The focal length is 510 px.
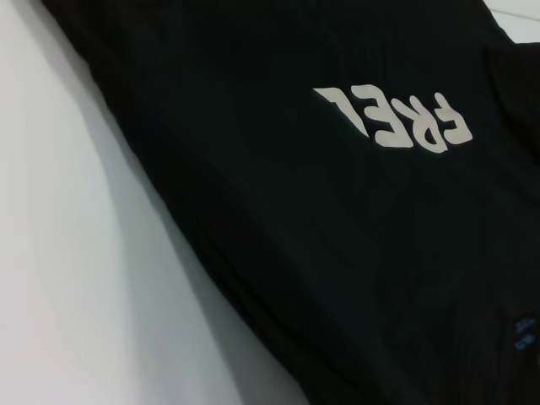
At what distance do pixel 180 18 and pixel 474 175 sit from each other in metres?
0.227

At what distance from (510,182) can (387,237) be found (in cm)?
15.8

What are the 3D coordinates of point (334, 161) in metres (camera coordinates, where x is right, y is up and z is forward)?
(0.040, 0.025, 0.294)

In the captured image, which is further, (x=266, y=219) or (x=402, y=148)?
(x=402, y=148)

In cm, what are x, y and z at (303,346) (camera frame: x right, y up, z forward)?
(1.7, -6.0, 22.0)

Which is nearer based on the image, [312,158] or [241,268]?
[241,268]

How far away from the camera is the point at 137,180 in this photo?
0.232 meters

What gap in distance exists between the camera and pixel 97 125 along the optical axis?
235 mm

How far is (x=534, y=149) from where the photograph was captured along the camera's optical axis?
1.418ft

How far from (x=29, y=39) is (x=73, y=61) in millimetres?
21

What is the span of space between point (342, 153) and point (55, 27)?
16.5 centimetres

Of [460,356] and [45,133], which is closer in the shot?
[45,133]

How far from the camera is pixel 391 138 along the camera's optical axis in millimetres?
336

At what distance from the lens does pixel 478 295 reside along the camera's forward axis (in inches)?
11.94

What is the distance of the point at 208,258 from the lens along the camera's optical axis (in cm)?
22.7

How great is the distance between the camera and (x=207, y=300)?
0.219m

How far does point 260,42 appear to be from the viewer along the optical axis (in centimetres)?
31.7

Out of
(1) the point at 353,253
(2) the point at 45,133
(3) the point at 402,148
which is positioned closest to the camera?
(2) the point at 45,133

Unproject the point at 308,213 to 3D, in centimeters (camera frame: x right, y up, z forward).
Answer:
(2.2, -0.4, 26.0)

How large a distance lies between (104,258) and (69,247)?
0.045ft

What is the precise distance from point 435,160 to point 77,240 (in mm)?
245

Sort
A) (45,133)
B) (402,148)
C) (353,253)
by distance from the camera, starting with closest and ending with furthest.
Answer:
1. (45,133)
2. (353,253)
3. (402,148)

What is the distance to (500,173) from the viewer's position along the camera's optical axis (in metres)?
0.387
